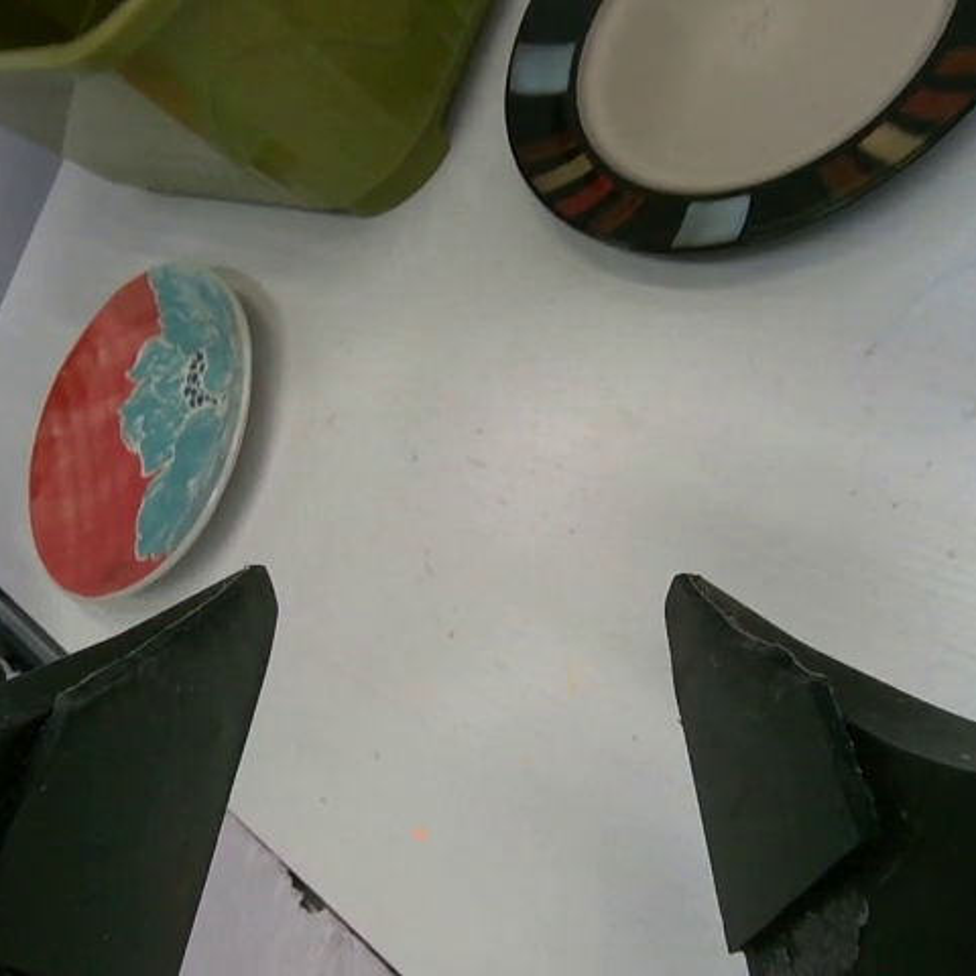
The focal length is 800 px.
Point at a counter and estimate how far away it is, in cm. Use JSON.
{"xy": [564, 468], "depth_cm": 34.2}
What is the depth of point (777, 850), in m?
0.090
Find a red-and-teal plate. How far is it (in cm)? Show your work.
Location: (139, 432)
Opposite edges: (85, 598), (195, 266)
Size in the image = √((195 - 85)² + (598 - 266)²) = 350 px
Real size ≈ 21.1 cm
Distance from the camera = focal length × real size / size in the image = 800 × 21.1 / 350 = 48.2 cm
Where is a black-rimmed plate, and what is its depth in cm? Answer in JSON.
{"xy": [767, 102], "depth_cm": 32.0}
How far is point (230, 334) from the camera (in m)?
0.460
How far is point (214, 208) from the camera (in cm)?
54.1
